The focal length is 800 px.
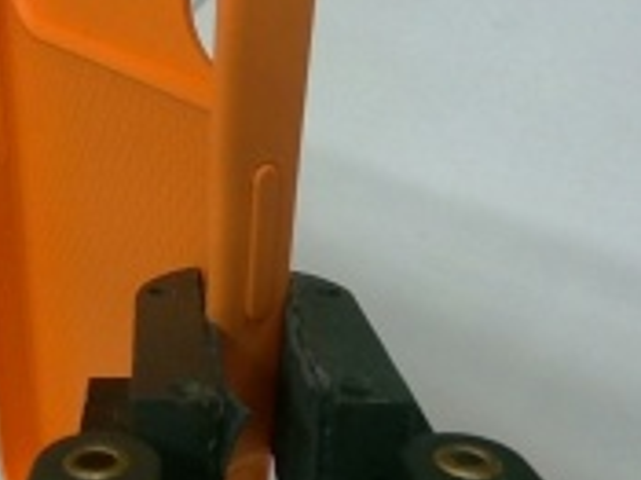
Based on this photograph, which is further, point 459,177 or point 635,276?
point 459,177

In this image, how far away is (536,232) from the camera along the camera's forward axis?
0.815 ft

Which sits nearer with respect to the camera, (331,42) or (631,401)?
(631,401)

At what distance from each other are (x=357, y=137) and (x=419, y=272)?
62 mm

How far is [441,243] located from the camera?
25.2 cm

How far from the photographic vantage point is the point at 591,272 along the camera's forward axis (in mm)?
237

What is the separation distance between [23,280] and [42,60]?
45 mm

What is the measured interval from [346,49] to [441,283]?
114mm

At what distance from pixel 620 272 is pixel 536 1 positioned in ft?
0.393

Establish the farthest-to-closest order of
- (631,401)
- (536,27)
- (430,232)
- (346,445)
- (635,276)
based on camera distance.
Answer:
(536,27) → (430,232) → (635,276) → (631,401) → (346,445)

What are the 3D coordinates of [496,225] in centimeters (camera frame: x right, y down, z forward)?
(5.1, -0.4, 25.2)

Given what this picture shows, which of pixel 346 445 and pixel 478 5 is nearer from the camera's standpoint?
pixel 346 445

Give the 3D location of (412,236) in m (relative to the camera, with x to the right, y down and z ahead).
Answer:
(0.027, -0.001, 0.255)

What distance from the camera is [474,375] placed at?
0.733 ft

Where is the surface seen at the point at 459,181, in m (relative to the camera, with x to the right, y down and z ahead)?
(0.042, -0.018, 0.265)

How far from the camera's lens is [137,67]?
0.096 metres

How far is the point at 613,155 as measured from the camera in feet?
0.853

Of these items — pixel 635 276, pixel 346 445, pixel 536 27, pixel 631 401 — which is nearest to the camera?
pixel 346 445

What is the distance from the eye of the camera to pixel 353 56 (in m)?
0.311

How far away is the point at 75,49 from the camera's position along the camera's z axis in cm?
10.4

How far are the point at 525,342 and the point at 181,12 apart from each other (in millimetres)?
164

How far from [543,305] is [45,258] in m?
0.149

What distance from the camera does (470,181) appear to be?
264 millimetres
